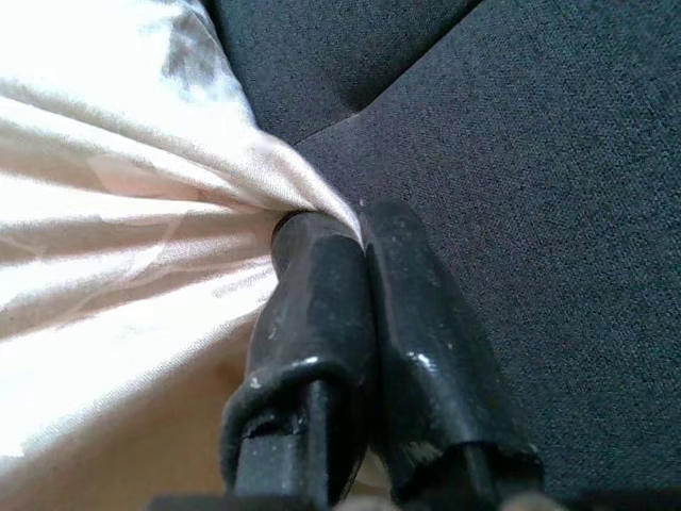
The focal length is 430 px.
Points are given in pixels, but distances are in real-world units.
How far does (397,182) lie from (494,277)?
0.059 metres

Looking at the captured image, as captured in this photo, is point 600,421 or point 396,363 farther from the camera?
point 600,421

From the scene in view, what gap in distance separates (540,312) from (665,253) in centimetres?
4.7

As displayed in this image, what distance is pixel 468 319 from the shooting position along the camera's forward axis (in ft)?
0.198

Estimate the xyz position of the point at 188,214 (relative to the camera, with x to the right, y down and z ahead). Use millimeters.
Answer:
(-36, -8, 103)

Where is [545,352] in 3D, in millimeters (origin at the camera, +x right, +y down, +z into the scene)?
(83, 41, 169)

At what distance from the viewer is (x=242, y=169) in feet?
0.326

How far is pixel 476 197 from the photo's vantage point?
18.4 cm

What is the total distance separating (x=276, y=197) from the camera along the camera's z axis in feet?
0.331

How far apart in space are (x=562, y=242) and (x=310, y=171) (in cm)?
10.9

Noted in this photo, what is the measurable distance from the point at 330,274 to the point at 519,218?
0.441 feet

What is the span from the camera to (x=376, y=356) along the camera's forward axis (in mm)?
59

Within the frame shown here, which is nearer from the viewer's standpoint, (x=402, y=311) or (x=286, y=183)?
(x=402, y=311)

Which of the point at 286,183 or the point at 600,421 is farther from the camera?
the point at 600,421

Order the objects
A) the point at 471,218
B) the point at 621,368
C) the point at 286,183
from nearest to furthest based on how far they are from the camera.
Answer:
the point at 286,183 < the point at 621,368 < the point at 471,218

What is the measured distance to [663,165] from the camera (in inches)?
5.77

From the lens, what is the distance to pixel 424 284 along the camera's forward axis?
6.2 cm

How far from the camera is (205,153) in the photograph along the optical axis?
0.101 m

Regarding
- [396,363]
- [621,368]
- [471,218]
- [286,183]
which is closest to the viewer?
[396,363]

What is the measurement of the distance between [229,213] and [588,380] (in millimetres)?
147

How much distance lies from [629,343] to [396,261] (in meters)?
0.133

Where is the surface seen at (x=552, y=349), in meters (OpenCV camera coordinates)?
(0.086, 0.040, 0.167)

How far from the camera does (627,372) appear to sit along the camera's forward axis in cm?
15.3
